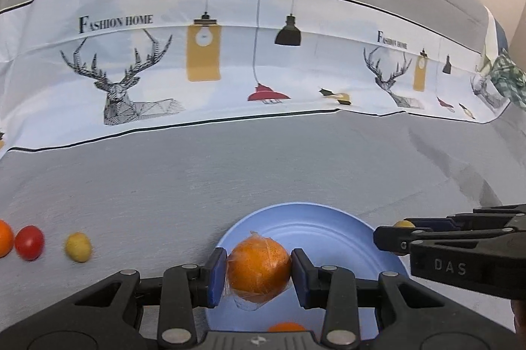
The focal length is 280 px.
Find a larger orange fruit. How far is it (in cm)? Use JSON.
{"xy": [258, 265], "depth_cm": 14.2}
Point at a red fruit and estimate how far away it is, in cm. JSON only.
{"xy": [30, 238], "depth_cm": 19.1}
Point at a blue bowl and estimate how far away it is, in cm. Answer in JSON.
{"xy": [331, 237], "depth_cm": 28.9}
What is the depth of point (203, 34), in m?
0.432
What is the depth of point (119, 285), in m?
0.084
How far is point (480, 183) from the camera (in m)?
0.408
